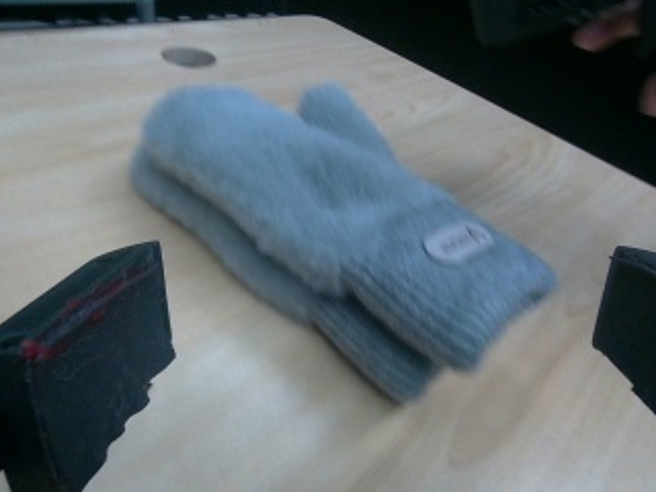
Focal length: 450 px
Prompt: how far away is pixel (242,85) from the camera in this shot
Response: around 40.0 centimetres

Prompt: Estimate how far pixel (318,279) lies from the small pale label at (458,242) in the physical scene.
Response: around 5.8 centimetres

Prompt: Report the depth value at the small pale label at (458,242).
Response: around 17.6 centimetres

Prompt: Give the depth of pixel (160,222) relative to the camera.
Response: around 24.9 centimetres

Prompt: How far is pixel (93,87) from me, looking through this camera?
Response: around 34.9 centimetres

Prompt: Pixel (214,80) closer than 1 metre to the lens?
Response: yes

